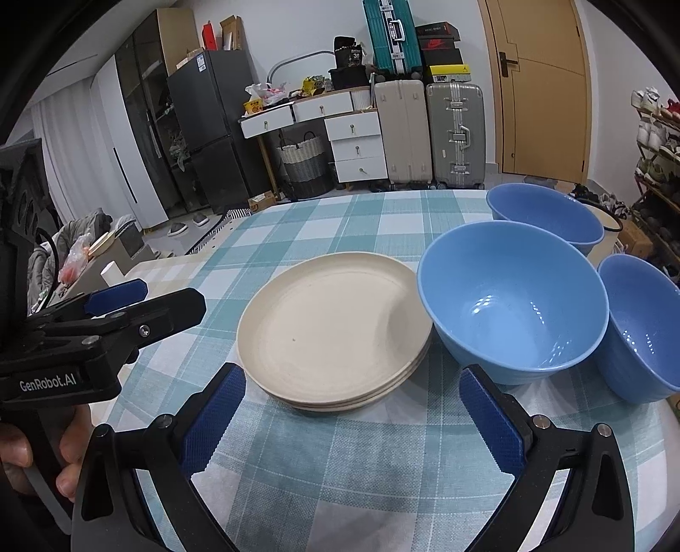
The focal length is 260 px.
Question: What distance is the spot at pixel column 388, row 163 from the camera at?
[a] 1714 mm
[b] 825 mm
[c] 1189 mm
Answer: [a]

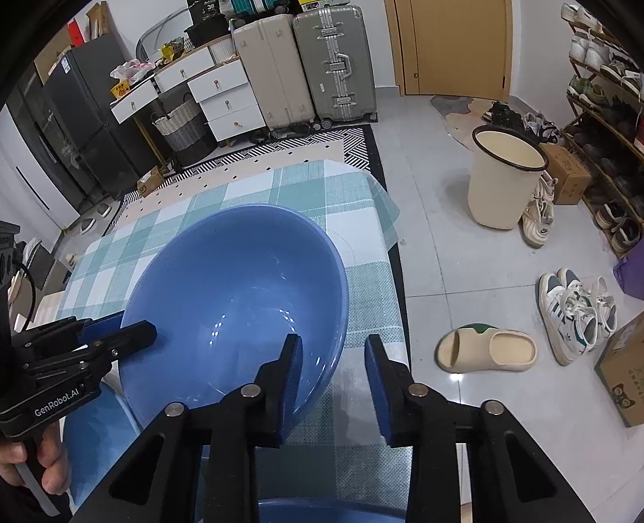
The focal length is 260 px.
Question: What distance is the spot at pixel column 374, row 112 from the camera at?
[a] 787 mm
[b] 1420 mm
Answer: [b]

